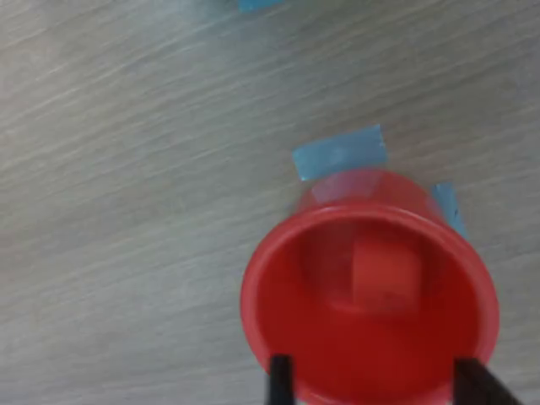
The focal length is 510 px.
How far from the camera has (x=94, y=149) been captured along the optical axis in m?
0.274

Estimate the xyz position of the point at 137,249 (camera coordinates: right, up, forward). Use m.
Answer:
(-0.074, -0.025, 0.291)

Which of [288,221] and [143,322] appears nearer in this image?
[288,221]

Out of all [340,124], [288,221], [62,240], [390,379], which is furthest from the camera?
[62,240]

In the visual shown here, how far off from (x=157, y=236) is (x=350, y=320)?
4.47 inches

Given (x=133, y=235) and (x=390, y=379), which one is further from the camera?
(x=133, y=235)

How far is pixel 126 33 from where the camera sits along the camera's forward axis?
0.249 m

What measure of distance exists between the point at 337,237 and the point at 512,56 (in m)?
0.112

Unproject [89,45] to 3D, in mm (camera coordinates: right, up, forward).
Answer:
(-88, 77, 255)

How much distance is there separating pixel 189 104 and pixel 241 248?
3.18 inches

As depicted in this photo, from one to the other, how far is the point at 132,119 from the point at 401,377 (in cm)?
17.7

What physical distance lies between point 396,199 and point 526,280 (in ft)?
0.350

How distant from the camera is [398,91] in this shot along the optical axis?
234mm

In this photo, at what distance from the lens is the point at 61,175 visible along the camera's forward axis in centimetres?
28.3

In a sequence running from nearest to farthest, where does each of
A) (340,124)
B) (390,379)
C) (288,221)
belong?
1. (288,221)
2. (390,379)
3. (340,124)

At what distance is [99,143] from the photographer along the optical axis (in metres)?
0.272

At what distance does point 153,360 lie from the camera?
317 mm

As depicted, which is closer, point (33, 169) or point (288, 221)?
point (288, 221)

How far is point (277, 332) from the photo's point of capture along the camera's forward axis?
21.9 centimetres

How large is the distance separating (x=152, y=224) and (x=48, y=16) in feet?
0.378

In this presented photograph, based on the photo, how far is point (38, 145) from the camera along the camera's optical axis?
280 millimetres

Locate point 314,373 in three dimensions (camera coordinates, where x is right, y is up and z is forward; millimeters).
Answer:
(19, -72, 220)

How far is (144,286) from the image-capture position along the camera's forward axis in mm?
299
